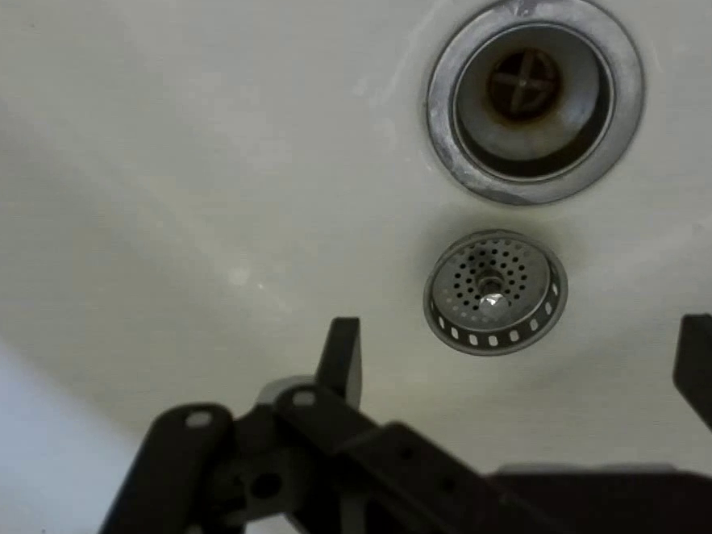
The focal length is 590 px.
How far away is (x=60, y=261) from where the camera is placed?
0.313 metres

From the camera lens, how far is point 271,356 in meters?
0.399

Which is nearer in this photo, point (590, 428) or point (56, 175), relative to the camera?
point (56, 175)

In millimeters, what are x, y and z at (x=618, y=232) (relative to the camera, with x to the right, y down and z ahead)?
(155, -20, 338)

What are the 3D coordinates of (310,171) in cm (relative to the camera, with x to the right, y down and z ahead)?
(-2.5, -5.5, 34.0)

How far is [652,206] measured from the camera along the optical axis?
0.326 metres

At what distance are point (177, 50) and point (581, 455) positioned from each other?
0.357m

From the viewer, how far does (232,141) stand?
0.336 metres

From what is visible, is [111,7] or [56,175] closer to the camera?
[111,7]

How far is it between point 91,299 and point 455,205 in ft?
0.661

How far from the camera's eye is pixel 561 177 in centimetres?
32.7

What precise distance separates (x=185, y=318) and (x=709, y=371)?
0.298m

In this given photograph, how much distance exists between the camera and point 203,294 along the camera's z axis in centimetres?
38.3

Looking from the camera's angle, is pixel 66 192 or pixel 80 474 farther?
pixel 66 192

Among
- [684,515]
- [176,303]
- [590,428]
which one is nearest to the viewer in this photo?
[684,515]

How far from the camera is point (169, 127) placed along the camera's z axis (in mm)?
335

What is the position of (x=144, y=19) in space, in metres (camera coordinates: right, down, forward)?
(-0.105, -0.124, 0.307)

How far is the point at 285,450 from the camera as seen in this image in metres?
0.114

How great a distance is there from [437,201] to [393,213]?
27 millimetres

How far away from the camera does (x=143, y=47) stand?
0.314m

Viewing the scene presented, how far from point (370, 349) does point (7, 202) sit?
0.221 meters

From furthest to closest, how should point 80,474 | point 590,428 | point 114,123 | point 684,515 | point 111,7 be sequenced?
point 590,428
point 114,123
point 111,7
point 80,474
point 684,515

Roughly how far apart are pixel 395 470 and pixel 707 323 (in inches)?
3.90
